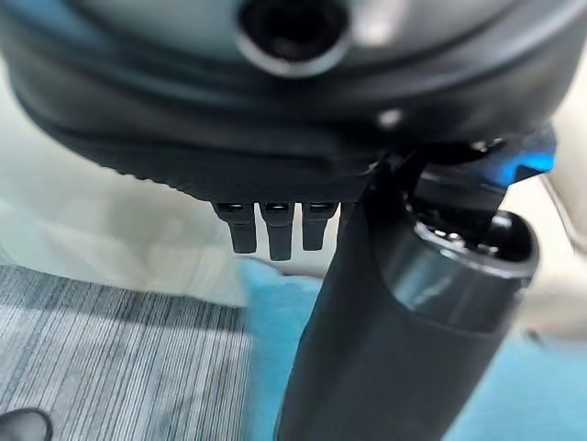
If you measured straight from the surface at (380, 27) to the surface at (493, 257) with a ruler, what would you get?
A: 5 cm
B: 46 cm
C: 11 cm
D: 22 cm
A
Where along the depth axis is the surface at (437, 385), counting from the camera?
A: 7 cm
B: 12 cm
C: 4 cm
A
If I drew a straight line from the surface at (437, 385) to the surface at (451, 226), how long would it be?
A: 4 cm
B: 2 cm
A
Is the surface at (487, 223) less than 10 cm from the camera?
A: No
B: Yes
B
